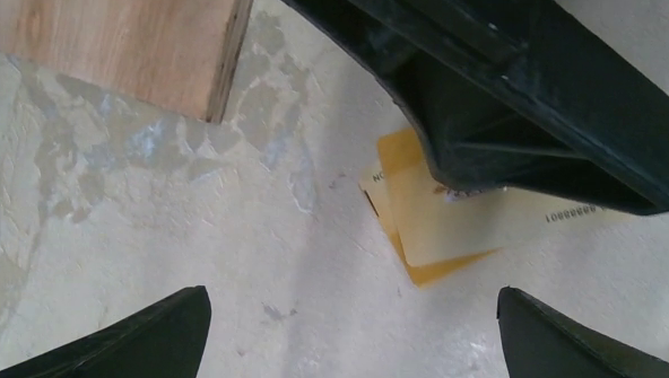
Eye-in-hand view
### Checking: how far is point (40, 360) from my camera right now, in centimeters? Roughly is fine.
roughly 9 cm

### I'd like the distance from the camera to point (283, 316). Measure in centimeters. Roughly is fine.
roughly 23 cm

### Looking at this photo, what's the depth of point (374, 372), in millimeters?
roughly 214 mm

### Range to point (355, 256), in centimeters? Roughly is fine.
roughly 22 cm

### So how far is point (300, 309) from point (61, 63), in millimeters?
roughly 169 mm

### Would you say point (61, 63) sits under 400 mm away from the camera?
yes

